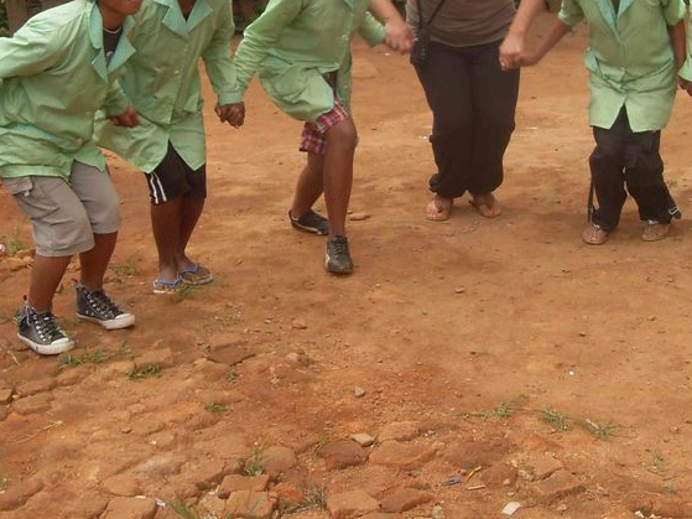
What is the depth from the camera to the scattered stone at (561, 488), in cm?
350.4
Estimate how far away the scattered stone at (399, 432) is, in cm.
387.9
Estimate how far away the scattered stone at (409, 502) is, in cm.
345.7
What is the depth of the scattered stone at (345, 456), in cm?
372.9
